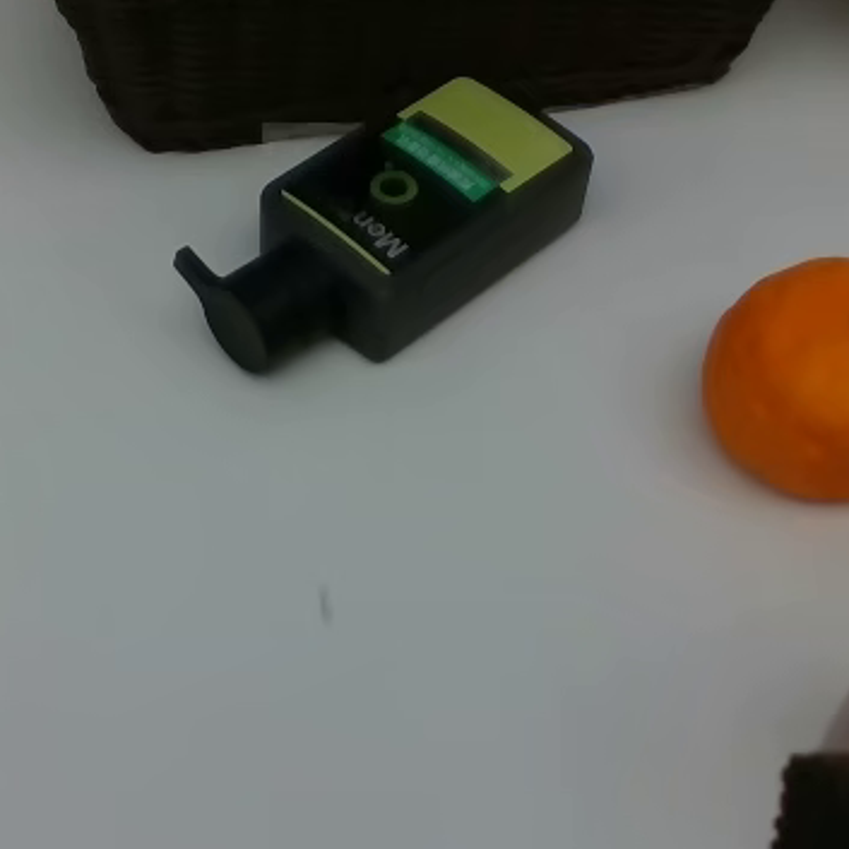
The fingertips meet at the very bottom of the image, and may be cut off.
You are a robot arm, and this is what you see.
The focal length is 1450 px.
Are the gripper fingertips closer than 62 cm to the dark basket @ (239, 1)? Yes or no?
Yes.
